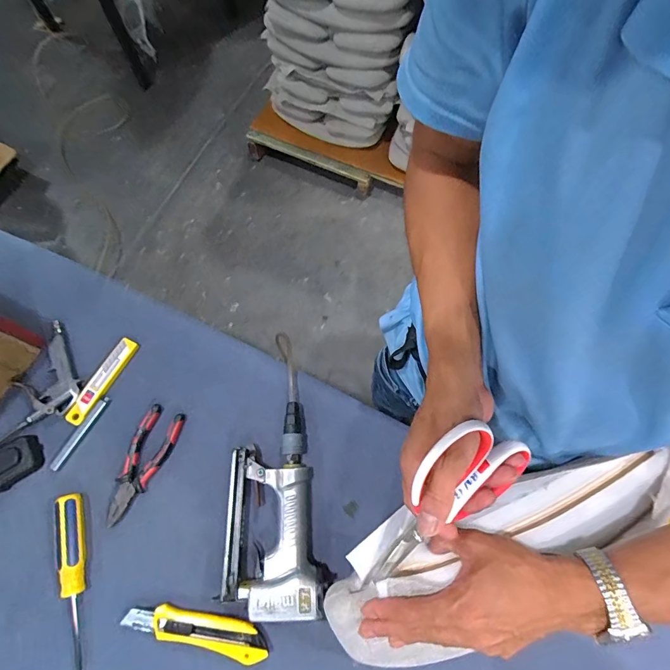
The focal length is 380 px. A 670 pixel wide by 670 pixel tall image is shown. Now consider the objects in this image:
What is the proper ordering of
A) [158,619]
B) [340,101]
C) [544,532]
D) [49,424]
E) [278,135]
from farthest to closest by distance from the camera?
1. [278,135]
2. [340,101]
3. [49,424]
4. [158,619]
5. [544,532]

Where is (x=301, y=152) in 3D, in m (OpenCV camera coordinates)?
(-0.130, -0.714, 1.473)

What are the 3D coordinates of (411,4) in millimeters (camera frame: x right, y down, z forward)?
(209, -896, 1022)

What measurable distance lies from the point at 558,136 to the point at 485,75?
0.072m

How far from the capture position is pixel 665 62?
0.125 meters

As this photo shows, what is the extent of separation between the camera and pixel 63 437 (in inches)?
20.20

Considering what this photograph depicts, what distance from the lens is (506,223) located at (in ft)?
0.775

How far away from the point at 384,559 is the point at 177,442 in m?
0.321

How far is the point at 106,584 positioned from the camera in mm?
460

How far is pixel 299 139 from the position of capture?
1443 millimetres

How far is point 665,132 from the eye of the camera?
0.503 feet

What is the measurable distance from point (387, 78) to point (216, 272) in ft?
2.875

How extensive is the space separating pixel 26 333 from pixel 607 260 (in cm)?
67.4

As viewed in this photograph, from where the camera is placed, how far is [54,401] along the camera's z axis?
527 millimetres

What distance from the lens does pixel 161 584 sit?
462 mm

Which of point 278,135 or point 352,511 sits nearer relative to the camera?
point 352,511

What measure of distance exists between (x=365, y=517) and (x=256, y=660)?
7.82 inches

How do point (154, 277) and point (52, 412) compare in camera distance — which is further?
point (154, 277)

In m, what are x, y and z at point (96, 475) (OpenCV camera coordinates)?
(-0.320, 0.188, 0.506)

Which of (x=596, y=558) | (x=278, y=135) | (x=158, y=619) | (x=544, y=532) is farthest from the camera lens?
(x=278, y=135)

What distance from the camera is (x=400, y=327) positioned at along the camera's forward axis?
1.625ft

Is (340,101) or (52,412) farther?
(340,101)

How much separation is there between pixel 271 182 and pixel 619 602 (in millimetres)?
1592
